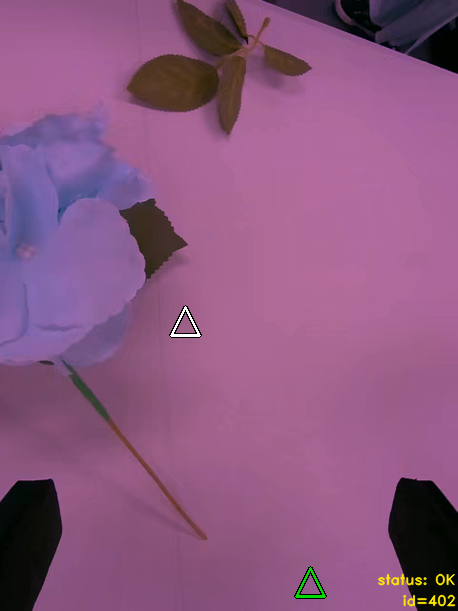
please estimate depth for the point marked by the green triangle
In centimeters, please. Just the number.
30.2
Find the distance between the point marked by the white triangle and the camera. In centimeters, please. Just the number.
27.1
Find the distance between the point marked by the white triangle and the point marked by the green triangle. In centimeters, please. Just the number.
23.9
